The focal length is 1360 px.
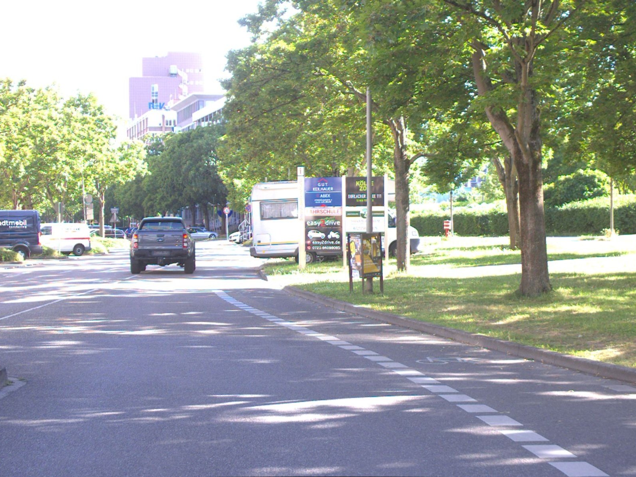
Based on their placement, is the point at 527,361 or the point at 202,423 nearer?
the point at 202,423

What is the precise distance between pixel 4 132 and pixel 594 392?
52.2 m

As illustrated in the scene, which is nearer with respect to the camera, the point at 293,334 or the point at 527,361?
the point at 527,361

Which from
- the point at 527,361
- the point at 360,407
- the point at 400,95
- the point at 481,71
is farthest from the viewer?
the point at 400,95

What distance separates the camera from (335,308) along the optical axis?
83.6ft

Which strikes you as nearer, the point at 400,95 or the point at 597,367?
the point at 597,367

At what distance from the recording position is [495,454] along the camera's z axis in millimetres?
9148

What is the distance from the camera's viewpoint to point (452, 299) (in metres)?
25.8

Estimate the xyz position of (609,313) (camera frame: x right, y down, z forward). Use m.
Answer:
(4.47, 1.14, 20.89)

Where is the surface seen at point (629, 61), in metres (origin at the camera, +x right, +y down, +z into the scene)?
(7.78, -4.41, 34.09)

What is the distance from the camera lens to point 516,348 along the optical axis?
16.3 meters

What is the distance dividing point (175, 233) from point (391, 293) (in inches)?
637

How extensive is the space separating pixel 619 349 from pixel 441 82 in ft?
34.6

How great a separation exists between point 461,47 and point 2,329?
8.45 metres

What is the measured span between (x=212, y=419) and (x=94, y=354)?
5.58m

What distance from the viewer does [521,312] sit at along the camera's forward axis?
2172 centimetres

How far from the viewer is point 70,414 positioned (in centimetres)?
1090

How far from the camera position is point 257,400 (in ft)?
38.7

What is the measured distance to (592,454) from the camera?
914 centimetres

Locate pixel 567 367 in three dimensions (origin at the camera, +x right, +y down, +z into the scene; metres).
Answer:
(2.72, 1.40, 14.90)

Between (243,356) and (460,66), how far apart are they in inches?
357

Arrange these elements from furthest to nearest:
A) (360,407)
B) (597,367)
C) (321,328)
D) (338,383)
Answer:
(321,328)
(597,367)
(338,383)
(360,407)

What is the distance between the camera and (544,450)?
9263mm
